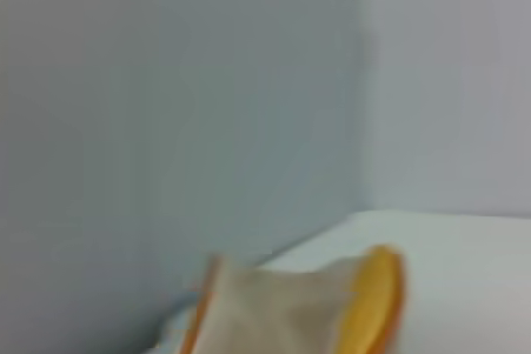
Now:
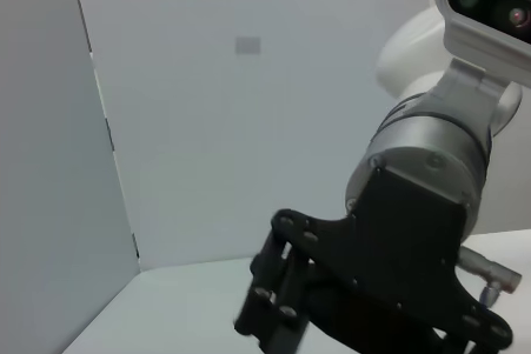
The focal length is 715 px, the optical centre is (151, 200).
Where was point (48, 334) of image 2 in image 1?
[252, 244]
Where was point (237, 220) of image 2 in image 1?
[494, 171]
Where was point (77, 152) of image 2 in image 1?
[320, 61]
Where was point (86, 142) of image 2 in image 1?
[333, 53]
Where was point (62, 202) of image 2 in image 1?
[294, 111]
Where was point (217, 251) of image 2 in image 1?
[461, 202]
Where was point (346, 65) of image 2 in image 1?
out of view
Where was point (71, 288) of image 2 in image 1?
[284, 204]
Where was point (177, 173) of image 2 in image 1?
[431, 105]
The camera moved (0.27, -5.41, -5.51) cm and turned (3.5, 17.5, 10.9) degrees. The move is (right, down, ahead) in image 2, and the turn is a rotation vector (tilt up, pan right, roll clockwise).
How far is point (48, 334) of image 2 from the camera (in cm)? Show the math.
Match in image 1: (252, 244)
Lens distortion: small
Corrected for the turn = (252, 244) rotated by (-3.5, -17.5, -10.9) degrees = (44, 289)
Parallax in y = 289 − 334 = -45 px
Pixels from centre = 289 − 200 = 89 px
Depth = (focal length × move down − pixels from centre × move ahead) ÷ parallax = (715 × (-5.41) − 89 × (-5.51)) ÷ (-45) = (-3868.15 − (-490.39)) ÷ (-45) = -3377.76 ÷ (-45) = 75.1 cm
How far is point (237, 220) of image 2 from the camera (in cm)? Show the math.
Match in image 1: (494, 171)
Lens distortion: small
Corrected for the turn = (494, 171) rotated by (-3.5, -17.5, -10.9) degrees = (247, 177)
Parallax in y = 177 − 220 = -43 px
Pixels from centre = 177 − 200 = -23 px
Depth = (focal length × move down − pixels from centre × move ahead) ÷ parallax = (715 × (-5.41) − (-23) × (-5.51)) ÷ (-43) = (-3868.15 − 126.73) ÷ (-43) = -3994.88 ÷ (-43) = 92.9 cm
